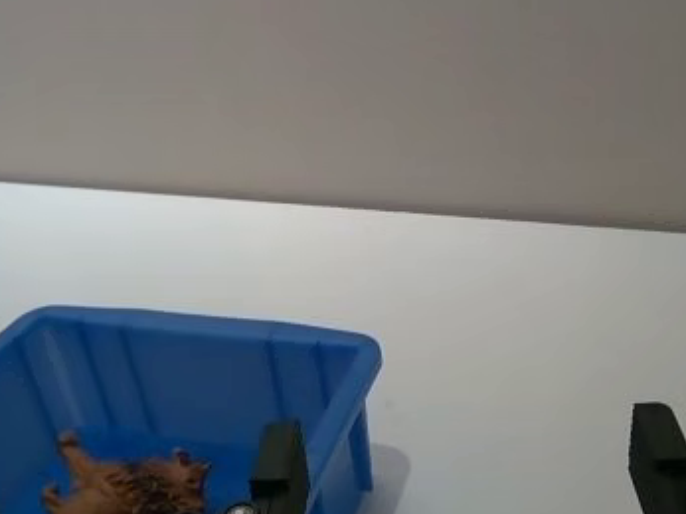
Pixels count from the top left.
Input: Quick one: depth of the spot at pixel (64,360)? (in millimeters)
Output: roughly 398mm
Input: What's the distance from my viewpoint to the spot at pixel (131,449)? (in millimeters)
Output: roughly 406mm
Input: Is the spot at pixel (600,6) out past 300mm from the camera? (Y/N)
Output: Y
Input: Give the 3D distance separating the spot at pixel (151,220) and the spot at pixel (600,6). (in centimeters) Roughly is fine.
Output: roughly 36cm
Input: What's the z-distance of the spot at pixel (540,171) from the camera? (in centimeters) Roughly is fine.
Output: roughly 54cm
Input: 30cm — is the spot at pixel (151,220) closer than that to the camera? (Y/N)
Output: N
